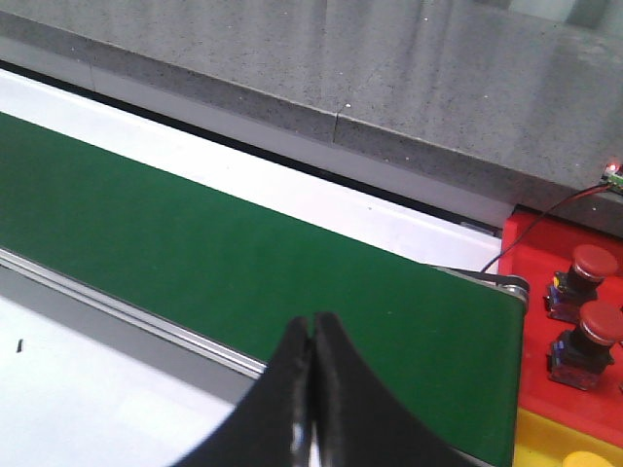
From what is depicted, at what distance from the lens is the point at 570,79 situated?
71.2 cm

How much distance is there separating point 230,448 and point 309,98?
527 mm

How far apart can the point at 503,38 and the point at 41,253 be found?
77.5 centimetres

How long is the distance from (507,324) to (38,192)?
0.407 metres

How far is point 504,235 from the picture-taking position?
51.9 centimetres

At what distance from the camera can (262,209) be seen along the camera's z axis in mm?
439

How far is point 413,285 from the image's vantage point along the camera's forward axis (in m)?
0.391

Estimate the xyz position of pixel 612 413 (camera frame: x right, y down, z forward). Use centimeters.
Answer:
(25.2, 15.8, 40.0)

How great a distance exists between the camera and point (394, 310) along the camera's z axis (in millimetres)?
370

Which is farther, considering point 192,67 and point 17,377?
point 192,67

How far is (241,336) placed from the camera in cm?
33.7

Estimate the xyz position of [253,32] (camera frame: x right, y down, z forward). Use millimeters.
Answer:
(-79, -272, 691)

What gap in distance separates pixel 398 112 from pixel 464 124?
0.078 meters

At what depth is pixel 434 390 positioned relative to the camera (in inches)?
12.73

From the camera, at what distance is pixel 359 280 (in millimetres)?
388

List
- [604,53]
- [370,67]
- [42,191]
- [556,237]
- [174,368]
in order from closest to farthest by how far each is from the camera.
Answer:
[174,368], [42,191], [556,237], [370,67], [604,53]

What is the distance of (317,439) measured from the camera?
0.326 feet

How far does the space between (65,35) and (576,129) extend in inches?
25.62

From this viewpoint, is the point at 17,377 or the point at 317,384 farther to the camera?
the point at 17,377

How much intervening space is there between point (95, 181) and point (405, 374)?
12.52 inches

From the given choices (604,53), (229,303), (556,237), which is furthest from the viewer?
(604,53)

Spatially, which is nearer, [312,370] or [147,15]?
[312,370]

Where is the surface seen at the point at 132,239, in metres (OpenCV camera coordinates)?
(-0.144, 0.014, 0.393)
